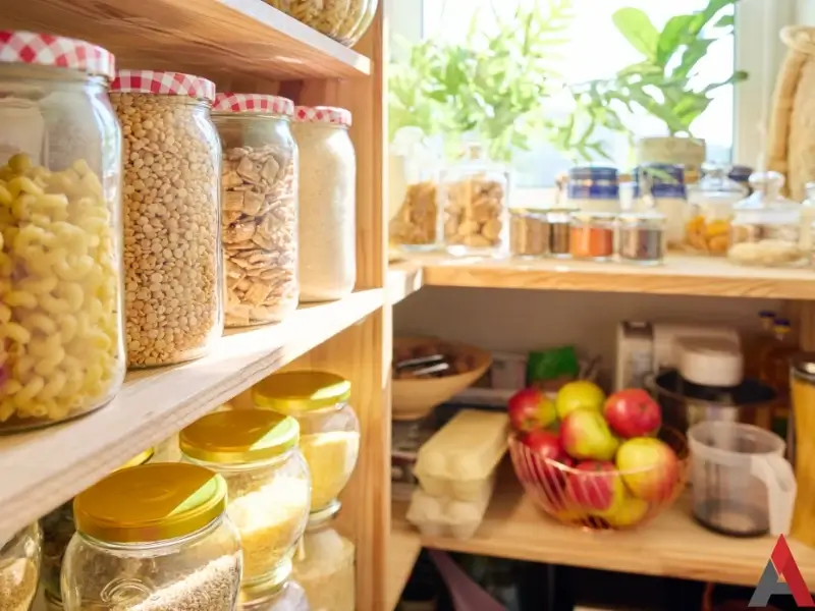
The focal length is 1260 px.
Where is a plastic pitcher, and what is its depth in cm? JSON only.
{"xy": [741, 480], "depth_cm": 166.7}
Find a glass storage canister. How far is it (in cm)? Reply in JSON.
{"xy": [169, 217], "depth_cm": 96.0}
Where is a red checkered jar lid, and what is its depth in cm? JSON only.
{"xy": [163, 84], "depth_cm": 94.8}
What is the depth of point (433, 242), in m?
1.89
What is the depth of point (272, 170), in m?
1.12
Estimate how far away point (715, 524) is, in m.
1.67
